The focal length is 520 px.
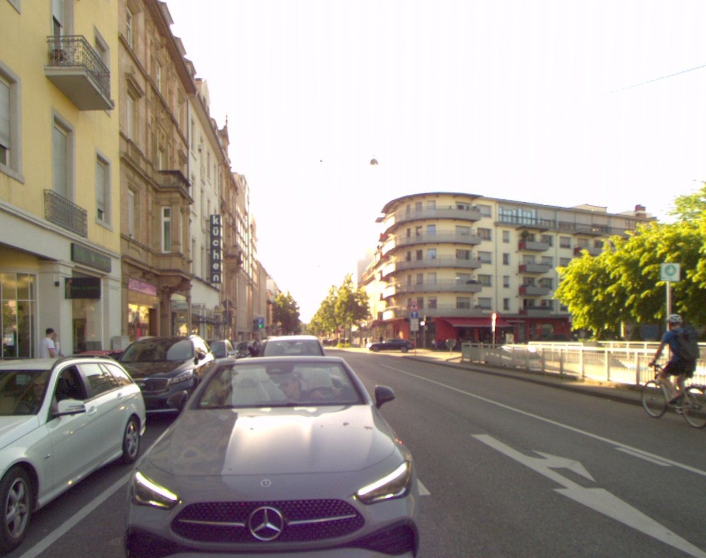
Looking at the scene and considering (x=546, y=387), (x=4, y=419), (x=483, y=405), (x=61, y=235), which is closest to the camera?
(x=4, y=419)

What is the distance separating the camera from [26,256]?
12249mm

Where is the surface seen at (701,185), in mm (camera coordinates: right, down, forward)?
(27032, -6989, 45077)

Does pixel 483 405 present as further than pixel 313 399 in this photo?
Yes

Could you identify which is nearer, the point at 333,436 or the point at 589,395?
the point at 333,436

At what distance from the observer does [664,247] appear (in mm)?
29654

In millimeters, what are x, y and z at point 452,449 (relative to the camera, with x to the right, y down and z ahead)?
(1411, 2492, 7536)

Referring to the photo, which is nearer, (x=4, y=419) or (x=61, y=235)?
(x=4, y=419)

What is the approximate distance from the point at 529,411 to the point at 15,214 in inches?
487

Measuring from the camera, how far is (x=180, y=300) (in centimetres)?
2719

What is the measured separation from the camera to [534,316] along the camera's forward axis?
227 feet

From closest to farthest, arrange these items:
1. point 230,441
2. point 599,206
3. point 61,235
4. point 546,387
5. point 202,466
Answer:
point 202,466 < point 230,441 < point 61,235 < point 546,387 < point 599,206

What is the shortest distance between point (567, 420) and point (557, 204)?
216ft

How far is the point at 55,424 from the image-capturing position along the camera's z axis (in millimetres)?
4380

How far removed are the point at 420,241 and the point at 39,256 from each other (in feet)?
171

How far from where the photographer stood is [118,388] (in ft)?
21.3

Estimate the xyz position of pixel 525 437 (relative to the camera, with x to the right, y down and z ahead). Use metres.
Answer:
(2.74, 2.59, 8.48)

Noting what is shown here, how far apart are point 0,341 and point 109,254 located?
444 cm

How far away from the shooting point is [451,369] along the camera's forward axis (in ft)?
85.2

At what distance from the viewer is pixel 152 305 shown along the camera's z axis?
2178cm

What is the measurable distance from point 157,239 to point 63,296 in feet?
31.6

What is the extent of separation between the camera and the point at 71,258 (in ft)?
47.8

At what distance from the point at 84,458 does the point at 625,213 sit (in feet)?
276
